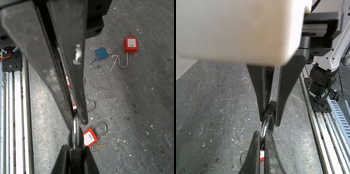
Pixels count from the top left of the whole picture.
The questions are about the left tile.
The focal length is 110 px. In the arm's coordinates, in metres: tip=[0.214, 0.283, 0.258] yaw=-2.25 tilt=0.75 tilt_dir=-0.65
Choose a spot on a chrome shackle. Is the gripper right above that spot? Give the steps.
Chrome shackle: pixel (75, 134)
Going straight down, the gripper lands at: (74, 150)
Gap right in the picture ≈ 0.001 m
Gap up in the picture ≈ 0.014 m
Picture right, in the arm's axes = (cos(yaw), sin(yaw)) = (cos(-2.25), sin(-2.25)) = (-0.628, -0.778)
Picture up, in the arm's axes = (-sin(yaw), cos(yaw)) = (0.778, -0.628)
Move = gap right × picture right + gap up × picture up = 0.001 × (-0.628, -0.778) + 0.014 × (0.778, -0.628) = (0.010, -0.010) m
New position = tip + move = (0.214, 0.283) + (0.010, -0.010) = (0.224, 0.273) m
Length of the move = √(0.010² + (-0.010)²) = 0.014 m
Lined up (within 0.02 m)? 0.014 < 0.02, so yes
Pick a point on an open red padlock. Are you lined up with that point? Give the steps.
Open red padlock: pixel (130, 44)
Going straight down, the gripper lands at: (74, 150)
Gap right in the picture ≈ 0.192 m
Gap up in the picture ≈ 0.264 m
Picture right, in the arm's axes = (cos(yaw), sin(yaw)) = (cos(-2.25), sin(-2.25)) = (-0.628, -0.778)
Picture up, in the arm's axes = (-sin(yaw), cos(yaw)) = (0.778, -0.628)
Move = gap right × picture right + gap up × picture up = 0.192 × (-0.628, -0.778) + 0.264 × (0.778, -0.628) = (0.085, -0.315) m
New position = tip + move = (0.214, 0.283) + (0.085, -0.315) = (0.299, -0.032) m
Length of the move = √(0.085² + (-0.315)²) = 0.326 m
Lined up (within 0.02 m)? 0.326 ≥ 0.02, so no
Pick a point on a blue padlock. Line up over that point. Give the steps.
Blue padlock: pixel (101, 53)
Going straight down, the gripper lands at: (74, 150)
Gap right in the picture ≈ 0.091 m
Gap up in the picture ≈ 0.242 m
Picture right, in the arm's axes = (cos(yaw), sin(yaw)) = (cos(-2.25), sin(-2.25)) = (-0.628, -0.778)
Picture up, in the arm's axes = (-sin(yaw), cos(yaw)) = (0.778, -0.628)
Move = gap right × picture right + gap up × picture up = 0.091 × (-0.628, -0.778) + 0.242 × (0.778, -0.628) = (0.131, -0.223) m
New position = tip + move = (0.214, 0.283) + (0.131, -0.223) = (0.345, 0.060) m
Length of the move = √(0.131² + (-0.223)²) = 0.259 m
Lined up before the move (within 0.02 m)? 0.259 ≥ 0.02, so no
